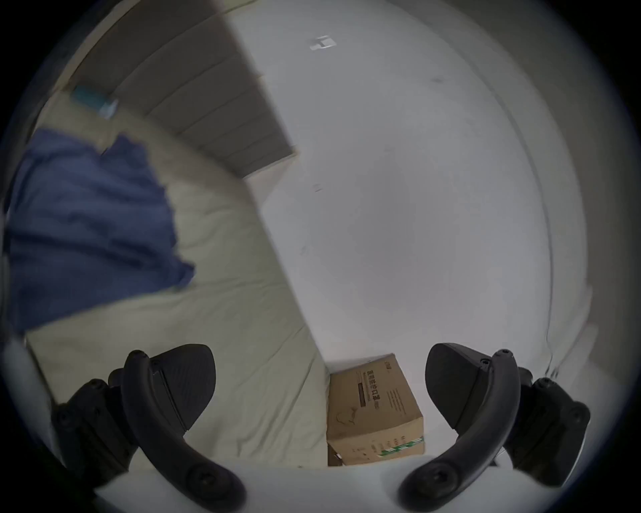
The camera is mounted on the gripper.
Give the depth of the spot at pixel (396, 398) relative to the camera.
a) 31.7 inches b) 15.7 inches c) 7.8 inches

a

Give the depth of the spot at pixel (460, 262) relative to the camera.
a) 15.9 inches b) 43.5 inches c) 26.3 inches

b

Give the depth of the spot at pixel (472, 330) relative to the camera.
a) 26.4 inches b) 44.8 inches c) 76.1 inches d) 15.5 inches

b

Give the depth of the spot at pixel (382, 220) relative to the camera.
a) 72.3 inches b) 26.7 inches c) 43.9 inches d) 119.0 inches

c

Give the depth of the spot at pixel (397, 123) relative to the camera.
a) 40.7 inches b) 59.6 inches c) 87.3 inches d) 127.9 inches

a

